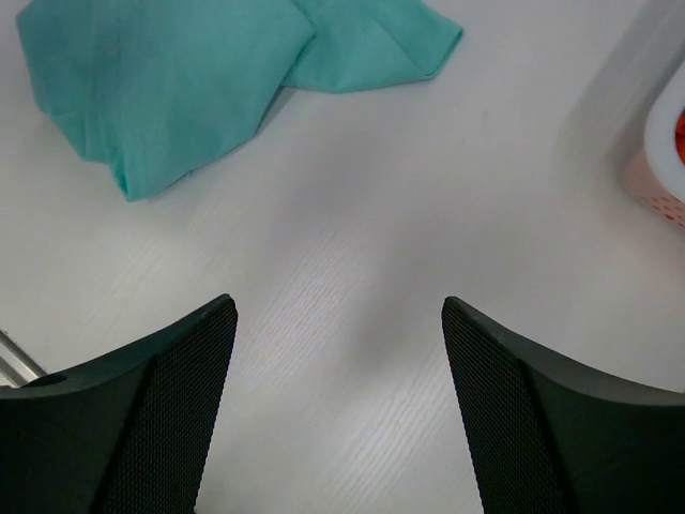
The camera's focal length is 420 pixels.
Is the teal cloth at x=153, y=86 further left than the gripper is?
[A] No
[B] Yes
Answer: [B]
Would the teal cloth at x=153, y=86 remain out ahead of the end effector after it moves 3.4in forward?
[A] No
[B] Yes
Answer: [B]
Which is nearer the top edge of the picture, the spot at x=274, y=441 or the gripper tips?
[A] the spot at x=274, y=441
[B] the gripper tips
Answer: [B]
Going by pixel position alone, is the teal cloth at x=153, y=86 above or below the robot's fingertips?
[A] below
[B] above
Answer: [B]
